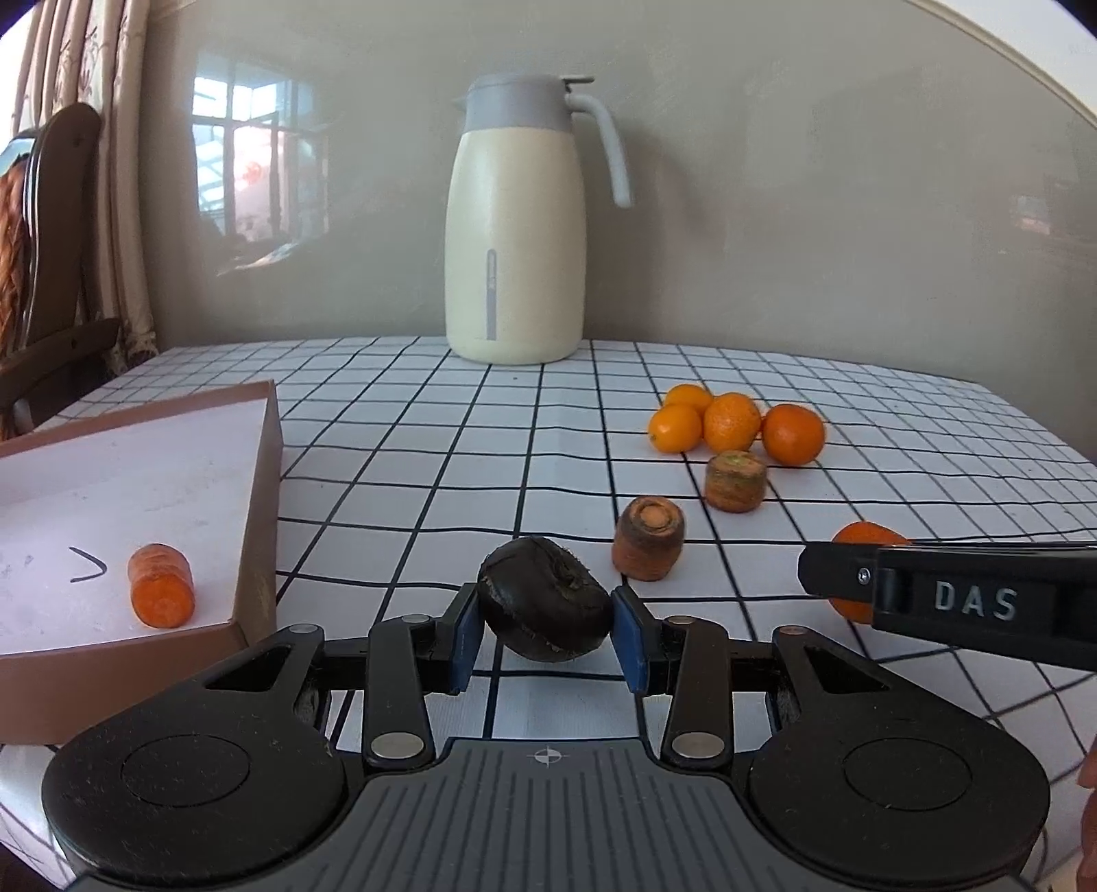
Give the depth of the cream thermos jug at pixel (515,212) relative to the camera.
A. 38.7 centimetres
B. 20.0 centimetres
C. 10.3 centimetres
A. 38.7 centimetres

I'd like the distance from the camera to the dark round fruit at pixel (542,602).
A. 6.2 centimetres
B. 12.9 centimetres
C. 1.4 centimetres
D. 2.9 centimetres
B. 12.9 centimetres

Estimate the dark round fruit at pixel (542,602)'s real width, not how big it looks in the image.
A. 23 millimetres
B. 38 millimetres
B. 38 millimetres

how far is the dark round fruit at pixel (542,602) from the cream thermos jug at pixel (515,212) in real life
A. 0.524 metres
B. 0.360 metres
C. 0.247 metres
B. 0.360 metres

